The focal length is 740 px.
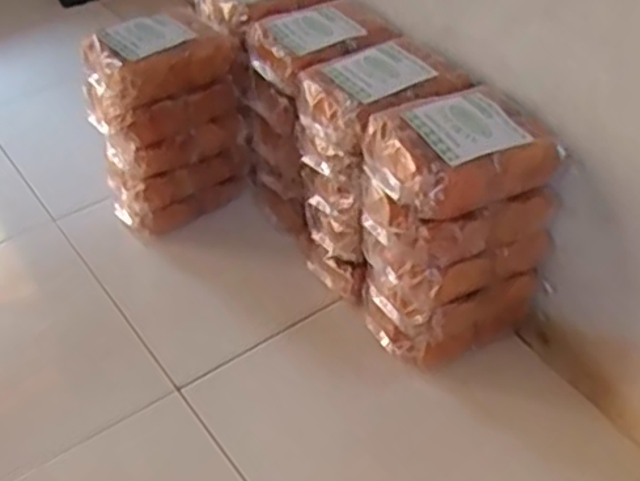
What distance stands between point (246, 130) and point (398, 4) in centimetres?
27.7

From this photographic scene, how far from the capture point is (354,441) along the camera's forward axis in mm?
883

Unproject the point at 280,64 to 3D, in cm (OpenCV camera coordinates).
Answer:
(-4.8, -21.5, 91.1)

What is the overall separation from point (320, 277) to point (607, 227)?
0.38 meters

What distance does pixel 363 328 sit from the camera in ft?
3.04

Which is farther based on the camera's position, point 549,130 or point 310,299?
point 310,299

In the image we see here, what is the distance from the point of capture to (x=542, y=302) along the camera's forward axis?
0.91 meters

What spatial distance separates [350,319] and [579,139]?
0.35 metres

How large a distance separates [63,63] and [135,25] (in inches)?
23.61

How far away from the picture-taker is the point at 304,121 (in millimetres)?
875

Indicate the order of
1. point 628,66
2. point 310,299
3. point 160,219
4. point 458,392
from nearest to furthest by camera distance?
point 628,66 < point 458,392 < point 310,299 < point 160,219

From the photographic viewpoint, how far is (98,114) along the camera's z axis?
0.99 meters

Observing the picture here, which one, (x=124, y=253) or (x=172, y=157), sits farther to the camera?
(x=124, y=253)

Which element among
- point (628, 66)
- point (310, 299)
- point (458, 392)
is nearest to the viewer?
point (628, 66)

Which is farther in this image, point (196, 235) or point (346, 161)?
point (196, 235)

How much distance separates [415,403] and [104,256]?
0.57 m

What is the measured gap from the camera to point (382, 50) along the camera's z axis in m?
0.89

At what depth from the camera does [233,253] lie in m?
1.09

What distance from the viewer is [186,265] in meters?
1.11

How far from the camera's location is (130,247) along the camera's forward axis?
1.18 meters

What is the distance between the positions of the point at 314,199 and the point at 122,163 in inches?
11.36

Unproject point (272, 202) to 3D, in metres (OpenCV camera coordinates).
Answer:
(-0.070, -0.056, 1.090)

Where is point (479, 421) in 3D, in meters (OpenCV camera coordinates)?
(0.187, 0.213, 0.890)
